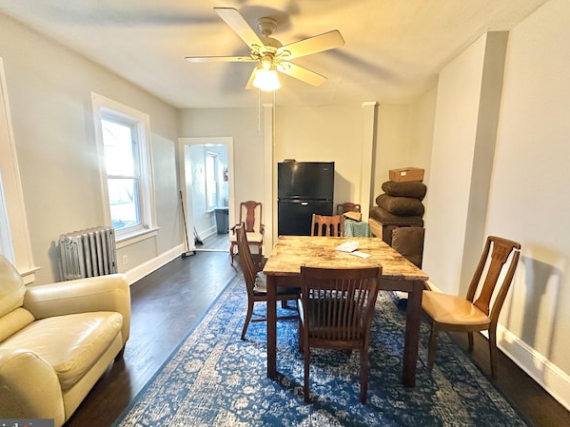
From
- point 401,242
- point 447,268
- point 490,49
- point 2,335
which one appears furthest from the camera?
point 401,242

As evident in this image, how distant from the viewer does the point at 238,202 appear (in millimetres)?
4699

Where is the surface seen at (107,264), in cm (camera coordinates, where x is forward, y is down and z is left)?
(271, 54, 186)

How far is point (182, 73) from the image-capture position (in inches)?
116

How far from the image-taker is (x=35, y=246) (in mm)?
2178

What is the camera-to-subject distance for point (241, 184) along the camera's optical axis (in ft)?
15.3

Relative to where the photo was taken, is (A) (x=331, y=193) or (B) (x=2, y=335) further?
(A) (x=331, y=193)

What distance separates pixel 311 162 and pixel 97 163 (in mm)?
2845

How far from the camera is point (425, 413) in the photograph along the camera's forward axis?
150 cm

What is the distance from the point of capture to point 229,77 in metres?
3.01

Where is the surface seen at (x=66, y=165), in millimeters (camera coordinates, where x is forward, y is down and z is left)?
(2444, -447, 2058)

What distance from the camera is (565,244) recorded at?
1598 millimetres

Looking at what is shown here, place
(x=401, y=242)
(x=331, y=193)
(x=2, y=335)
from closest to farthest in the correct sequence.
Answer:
(x=2, y=335)
(x=401, y=242)
(x=331, y=193)

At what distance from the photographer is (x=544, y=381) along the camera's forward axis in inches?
66.6

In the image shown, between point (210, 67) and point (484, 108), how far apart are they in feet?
8.51

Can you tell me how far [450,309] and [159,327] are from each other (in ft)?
7.91

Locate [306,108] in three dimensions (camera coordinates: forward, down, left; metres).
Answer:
(4.39, -1.76, -0.37)

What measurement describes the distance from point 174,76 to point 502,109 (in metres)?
3.27

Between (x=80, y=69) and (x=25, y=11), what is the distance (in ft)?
2.30

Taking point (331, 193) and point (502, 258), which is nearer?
point (502, 258)

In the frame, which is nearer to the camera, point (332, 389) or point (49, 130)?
point (332, 389)

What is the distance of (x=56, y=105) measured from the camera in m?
2.34

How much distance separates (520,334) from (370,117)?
3345 mm
